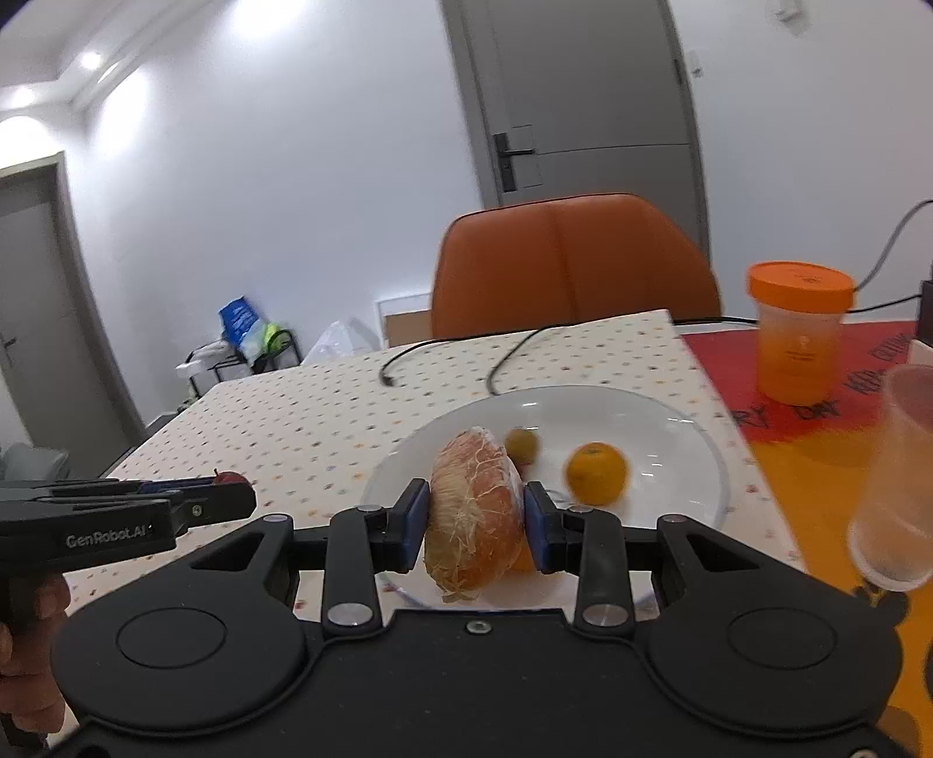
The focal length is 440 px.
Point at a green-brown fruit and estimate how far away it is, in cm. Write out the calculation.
Location: (521, 443)
Endpoints: (521, 428), (521, 465)
Size in the image = 465 - 428 = 37 px
True size: about 2.5 cm
Distance = focal length * true size / size in the image = 440 * 2.5 / 37 = 29.7 cm
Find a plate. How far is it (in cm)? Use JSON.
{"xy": [671, 425], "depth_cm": 25.9}
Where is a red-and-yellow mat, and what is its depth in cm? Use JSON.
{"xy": [827, 431], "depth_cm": 26.2}
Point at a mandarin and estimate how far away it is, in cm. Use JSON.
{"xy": [596, 471], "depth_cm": 23.9}
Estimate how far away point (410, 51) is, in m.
1.336
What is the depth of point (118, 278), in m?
1.971
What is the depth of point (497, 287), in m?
0.646
